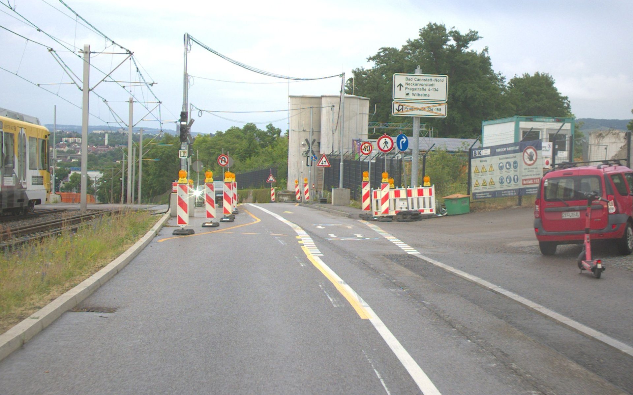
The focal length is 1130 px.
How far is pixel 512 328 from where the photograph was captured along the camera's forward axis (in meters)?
11.8

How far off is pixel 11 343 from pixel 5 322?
5.05 feet

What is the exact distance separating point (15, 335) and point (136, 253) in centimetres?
1052

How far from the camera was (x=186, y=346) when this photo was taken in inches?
406

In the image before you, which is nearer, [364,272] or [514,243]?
[364,272]

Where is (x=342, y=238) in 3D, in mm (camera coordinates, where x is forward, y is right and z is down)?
(28778, 701, 1132)

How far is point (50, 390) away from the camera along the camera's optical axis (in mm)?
8096

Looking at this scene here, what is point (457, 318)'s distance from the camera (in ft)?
41.8

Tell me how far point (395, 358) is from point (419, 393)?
1631 millimetres

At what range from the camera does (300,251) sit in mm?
23547

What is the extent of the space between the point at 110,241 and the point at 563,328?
39.0 feet

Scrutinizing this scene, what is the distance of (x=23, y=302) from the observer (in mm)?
12511

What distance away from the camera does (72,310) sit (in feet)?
40.2

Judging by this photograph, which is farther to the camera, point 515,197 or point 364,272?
point 515,197

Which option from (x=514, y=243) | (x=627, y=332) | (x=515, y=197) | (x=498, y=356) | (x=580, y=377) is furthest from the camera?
(x=515, y=197)

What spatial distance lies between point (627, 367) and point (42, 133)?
34.2m

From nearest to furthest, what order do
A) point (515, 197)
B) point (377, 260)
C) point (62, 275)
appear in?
point (62, 275) → point (377, 260) → point (515, 197)

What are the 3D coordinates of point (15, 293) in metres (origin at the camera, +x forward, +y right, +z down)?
(12.83, -3.40, 1.13)

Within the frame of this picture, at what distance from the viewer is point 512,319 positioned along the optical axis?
12.4 meters

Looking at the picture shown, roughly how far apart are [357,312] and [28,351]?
4.43 metres

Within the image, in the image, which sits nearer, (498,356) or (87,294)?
(498,356)

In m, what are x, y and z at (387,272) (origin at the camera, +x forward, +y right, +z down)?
(18.71, 1.21, 1.30)

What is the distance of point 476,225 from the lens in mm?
33851
